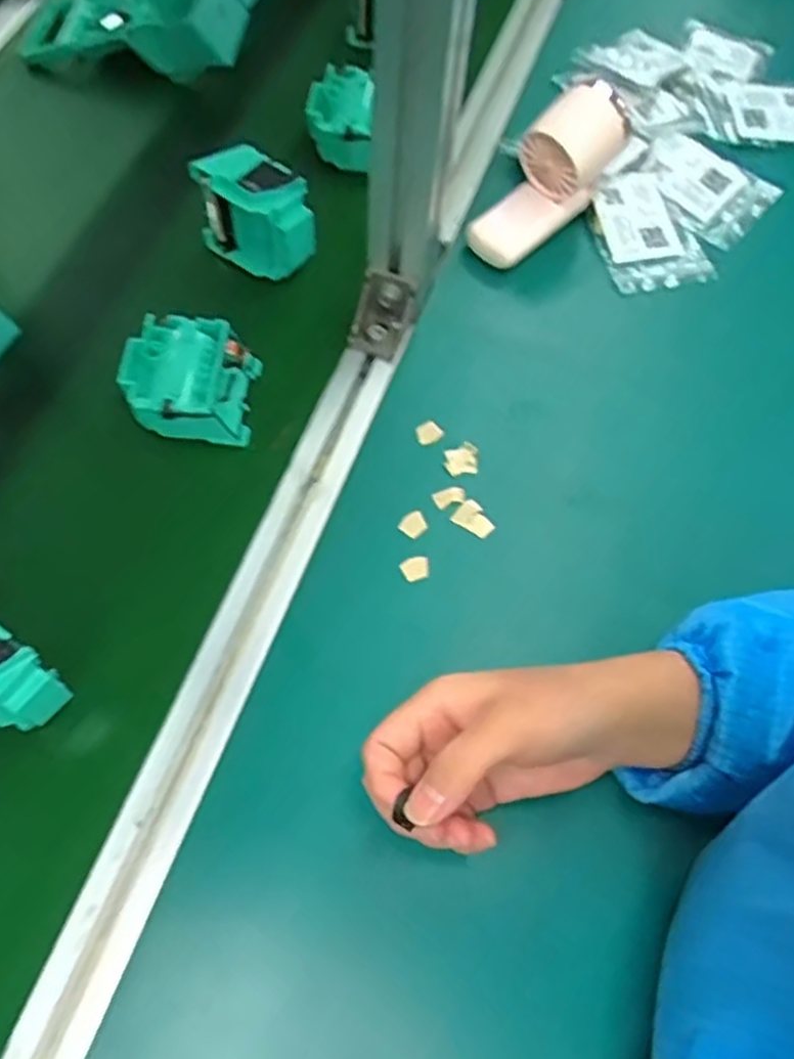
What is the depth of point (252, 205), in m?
0.517
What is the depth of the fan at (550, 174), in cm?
54.8
